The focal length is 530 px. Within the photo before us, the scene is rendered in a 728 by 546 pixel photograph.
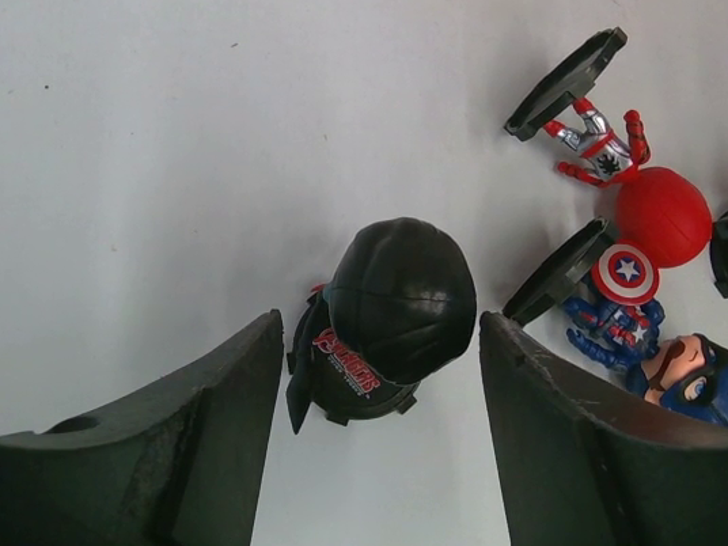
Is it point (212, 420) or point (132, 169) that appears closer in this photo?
point (212, 420)

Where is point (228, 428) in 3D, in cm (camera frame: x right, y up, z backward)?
(-2.6, -3.0, -10.2)

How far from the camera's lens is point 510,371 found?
112 millimetres

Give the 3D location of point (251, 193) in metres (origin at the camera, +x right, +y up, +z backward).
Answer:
(-0.046, 0.033, -0.219)

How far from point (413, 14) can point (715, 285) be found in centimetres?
19.1

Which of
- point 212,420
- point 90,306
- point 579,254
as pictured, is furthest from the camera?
point 90,306

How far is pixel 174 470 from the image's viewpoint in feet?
0.255

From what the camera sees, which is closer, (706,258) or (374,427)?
(374,427)

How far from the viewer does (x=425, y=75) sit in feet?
0.782

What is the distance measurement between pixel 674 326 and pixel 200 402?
8.90 inches

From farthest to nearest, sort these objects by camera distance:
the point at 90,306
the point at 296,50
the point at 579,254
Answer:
the point at 296,50 → the point at 90,306 → the point at 579,254

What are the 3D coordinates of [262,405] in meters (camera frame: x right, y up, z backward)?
(-0.024, -0.032, -0.129)

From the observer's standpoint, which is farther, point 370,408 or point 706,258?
point 706,258

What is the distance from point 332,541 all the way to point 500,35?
233 millimetres

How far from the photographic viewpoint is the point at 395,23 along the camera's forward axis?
0.240 meters

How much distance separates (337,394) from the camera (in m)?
0.197

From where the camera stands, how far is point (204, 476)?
0.090 meters

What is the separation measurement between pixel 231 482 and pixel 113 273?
131 millimetres

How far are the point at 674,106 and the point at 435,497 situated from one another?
218mm

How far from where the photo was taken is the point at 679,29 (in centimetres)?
26.2

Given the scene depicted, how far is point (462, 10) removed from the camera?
0.246 m

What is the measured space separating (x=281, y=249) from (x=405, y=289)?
0.098 metres

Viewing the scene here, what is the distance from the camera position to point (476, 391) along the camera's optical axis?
0.219m
